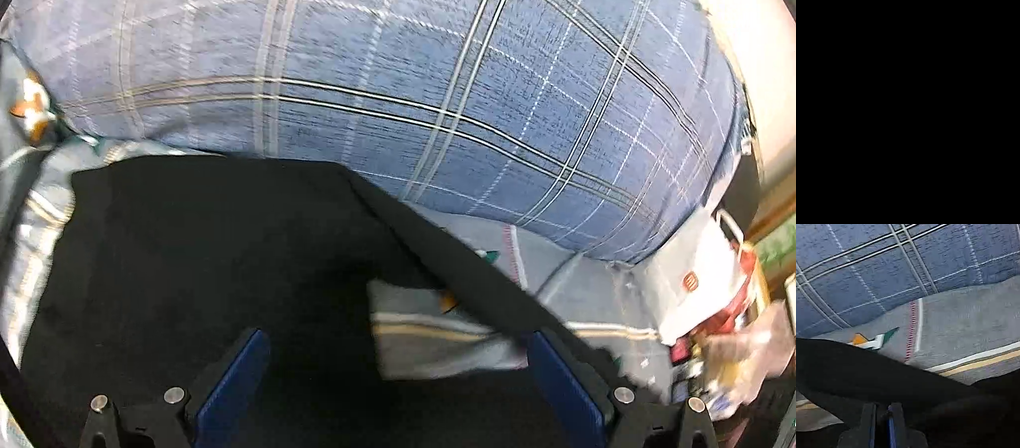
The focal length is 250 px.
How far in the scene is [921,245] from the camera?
0.989 feet

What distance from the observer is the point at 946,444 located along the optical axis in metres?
0.155

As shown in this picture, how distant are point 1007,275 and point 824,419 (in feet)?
1.016

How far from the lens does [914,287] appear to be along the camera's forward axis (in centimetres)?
34.3

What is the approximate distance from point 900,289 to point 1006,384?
204 millimetres

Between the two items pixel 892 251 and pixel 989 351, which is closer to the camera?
pixel 989 351

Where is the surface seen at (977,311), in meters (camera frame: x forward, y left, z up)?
(0.293, -0.086, 0.030)

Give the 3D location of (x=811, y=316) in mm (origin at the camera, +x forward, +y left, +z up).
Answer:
(363, 151, 32)

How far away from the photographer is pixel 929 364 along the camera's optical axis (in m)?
0.261

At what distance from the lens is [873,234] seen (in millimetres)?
294

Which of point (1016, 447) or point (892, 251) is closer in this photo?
point (1016, 447)

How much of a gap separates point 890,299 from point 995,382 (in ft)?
0.667

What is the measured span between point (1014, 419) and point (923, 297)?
0.224 metres

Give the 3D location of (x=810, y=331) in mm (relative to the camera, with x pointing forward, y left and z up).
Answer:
(380, 160, 8)

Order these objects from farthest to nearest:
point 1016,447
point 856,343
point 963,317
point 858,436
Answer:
1. point 856,343
2. point 963,317
3. point 1016,447
4. point 858,436

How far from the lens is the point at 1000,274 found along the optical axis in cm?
32.6

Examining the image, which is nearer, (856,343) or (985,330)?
(985,330)

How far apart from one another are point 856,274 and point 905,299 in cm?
7.8

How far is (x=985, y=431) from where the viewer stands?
0.162 meters

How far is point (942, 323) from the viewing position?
0.300 m

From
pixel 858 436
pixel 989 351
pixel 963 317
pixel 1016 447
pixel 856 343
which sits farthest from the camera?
pixel 856 343

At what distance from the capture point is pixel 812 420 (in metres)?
0.262

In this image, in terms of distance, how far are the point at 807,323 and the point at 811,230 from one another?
6.00 inches
